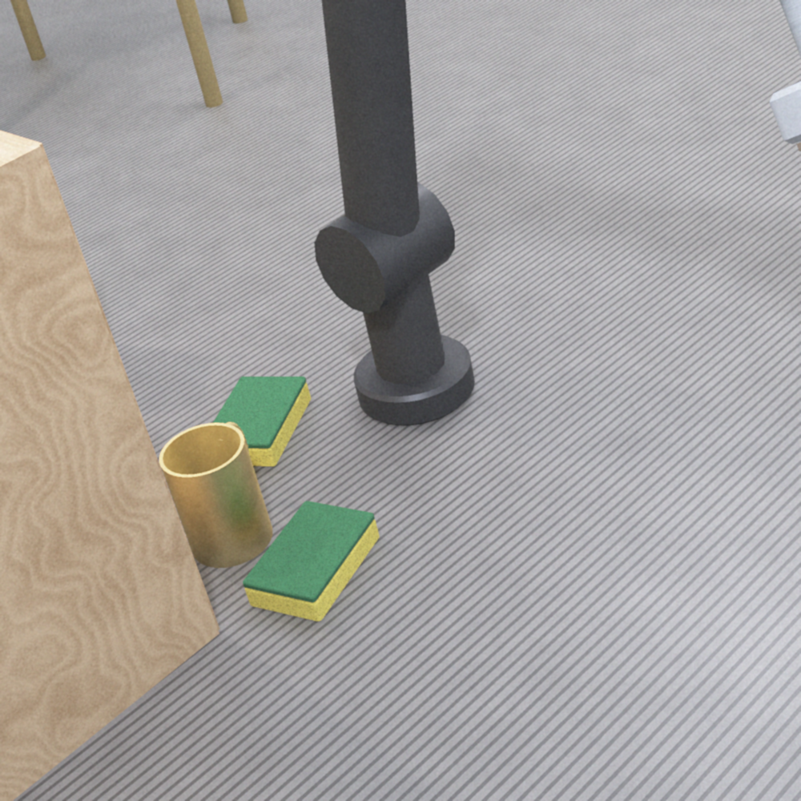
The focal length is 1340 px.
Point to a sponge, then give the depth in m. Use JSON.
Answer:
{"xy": [266, 413], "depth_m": 1.312}

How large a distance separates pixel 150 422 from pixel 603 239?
0.55 m

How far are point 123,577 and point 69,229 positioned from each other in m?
0.28

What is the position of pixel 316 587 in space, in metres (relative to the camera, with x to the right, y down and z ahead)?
(-0.068, 0.152, 1.092)

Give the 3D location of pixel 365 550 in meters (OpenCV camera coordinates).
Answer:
(-0.030, 0.129, 1.150)

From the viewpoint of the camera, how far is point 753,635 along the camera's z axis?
3.283 ft

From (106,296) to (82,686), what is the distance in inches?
28.17

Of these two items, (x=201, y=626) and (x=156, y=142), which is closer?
(x=201, y=626)

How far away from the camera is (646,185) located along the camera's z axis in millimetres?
1611

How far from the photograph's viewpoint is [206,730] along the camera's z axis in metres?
1.02

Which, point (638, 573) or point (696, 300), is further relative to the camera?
point (696, 300)

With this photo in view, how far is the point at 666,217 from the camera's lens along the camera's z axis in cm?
153.8

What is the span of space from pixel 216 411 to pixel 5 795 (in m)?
0.49

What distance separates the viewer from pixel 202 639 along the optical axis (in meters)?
1.10

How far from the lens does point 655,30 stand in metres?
2.01

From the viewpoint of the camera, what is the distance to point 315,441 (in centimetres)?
130.7

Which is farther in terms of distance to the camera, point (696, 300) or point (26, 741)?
point (696, 300)

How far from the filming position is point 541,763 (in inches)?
37.04
